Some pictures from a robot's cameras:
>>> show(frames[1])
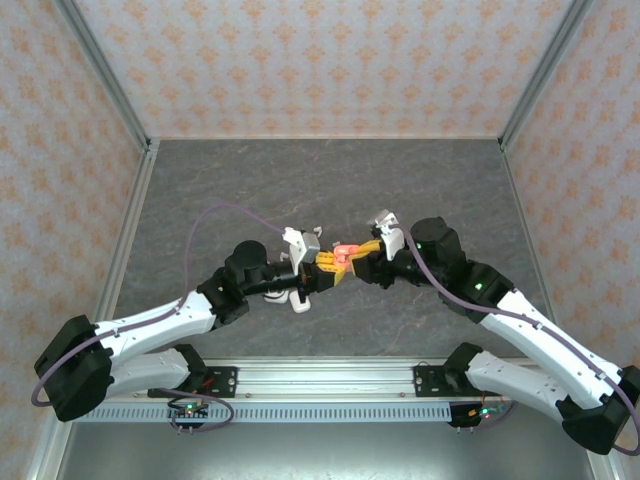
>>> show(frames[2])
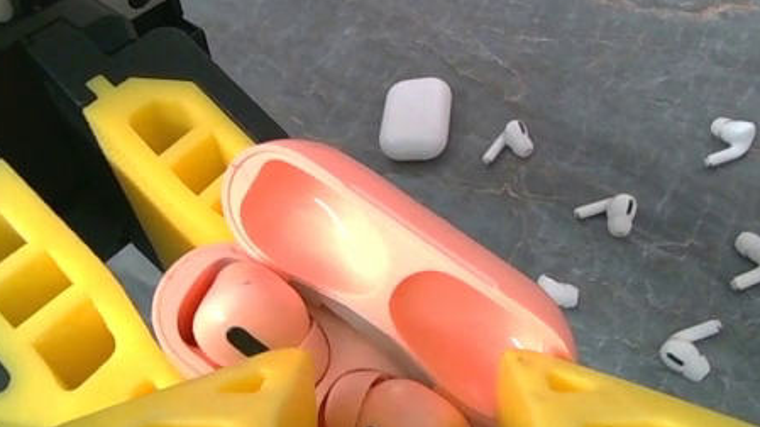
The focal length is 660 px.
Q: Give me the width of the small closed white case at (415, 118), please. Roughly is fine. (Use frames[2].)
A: 4 centimetres
